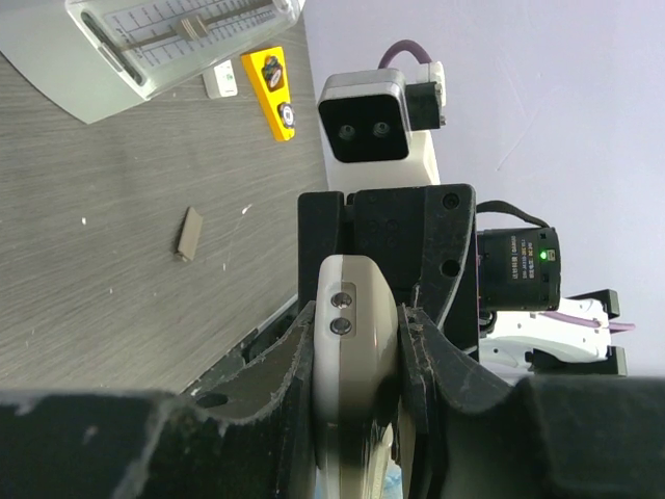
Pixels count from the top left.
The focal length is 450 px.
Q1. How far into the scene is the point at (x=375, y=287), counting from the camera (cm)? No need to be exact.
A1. That's 12 centimeters.

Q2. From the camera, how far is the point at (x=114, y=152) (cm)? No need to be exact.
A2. About 41 centimeters.

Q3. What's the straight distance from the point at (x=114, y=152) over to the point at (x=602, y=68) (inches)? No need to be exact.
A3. Roughly 28 inches.

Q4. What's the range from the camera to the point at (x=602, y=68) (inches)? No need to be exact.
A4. Depth: 26 inches.

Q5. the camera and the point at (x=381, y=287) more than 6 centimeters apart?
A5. Yep

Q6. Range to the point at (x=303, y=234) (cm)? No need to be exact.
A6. Somewhere near 22 centimeters.

